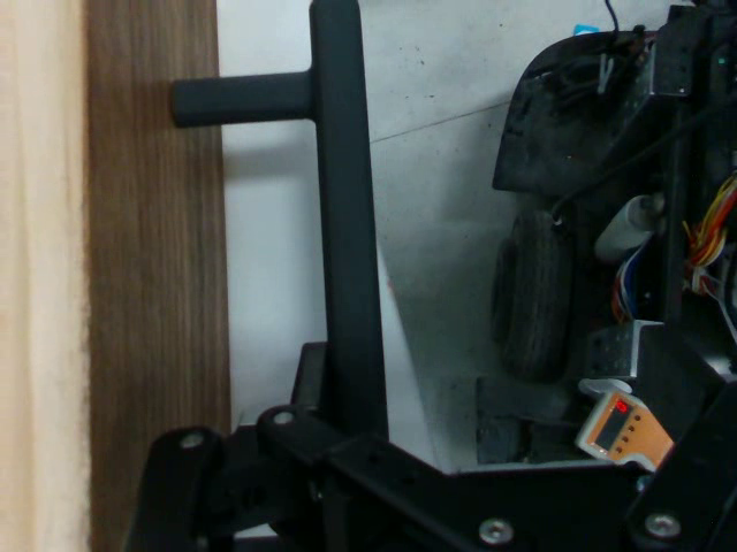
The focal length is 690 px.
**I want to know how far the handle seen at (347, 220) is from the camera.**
7.2 inches

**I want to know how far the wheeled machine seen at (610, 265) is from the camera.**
24.2 inches

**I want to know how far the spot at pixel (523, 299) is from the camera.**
24.5 inches

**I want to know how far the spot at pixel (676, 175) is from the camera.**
19.4 inches

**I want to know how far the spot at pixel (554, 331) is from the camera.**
24.5 inches

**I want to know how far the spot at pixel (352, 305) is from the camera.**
7.0 inches

